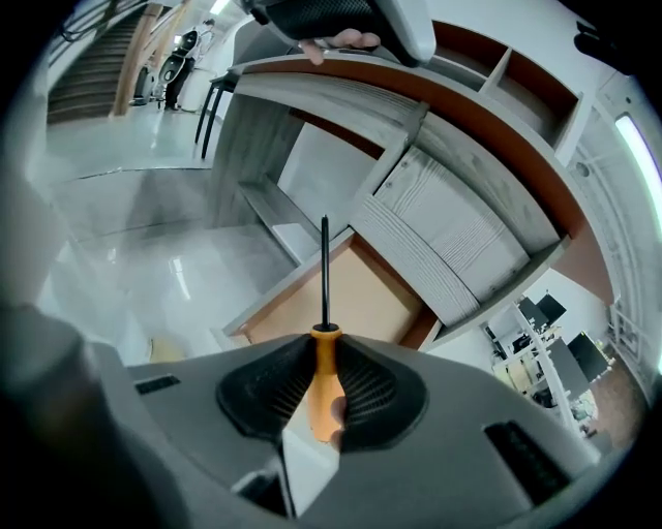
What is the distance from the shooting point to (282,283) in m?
0.19

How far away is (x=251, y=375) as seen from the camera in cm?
4.9

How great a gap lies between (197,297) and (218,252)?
9.71 inches

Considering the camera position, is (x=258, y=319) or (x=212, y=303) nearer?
(x=258, y=319)

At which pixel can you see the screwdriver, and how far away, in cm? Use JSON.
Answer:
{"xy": [325, 384], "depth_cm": 10.0}

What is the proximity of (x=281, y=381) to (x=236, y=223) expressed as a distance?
0.93 m

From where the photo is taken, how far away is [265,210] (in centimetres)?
57.6

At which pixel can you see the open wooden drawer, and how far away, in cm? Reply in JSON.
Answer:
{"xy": [347, 303], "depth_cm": 24.3}

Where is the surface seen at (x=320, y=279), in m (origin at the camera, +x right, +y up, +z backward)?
(-0.016, -0.032, -0.257)

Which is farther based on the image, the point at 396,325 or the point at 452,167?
the point at 396,325

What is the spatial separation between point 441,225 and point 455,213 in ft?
0.07

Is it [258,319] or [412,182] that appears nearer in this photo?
[412,182]

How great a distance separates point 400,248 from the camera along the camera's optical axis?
19.0 centimetres

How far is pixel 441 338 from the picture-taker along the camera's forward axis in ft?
0.54

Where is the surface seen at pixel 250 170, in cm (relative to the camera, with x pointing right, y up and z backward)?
(-36.3, 41.4, -61.3)

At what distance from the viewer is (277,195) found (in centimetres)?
63.9

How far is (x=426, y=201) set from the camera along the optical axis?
161 millimetres

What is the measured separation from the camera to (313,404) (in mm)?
98

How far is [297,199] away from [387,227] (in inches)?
28.30
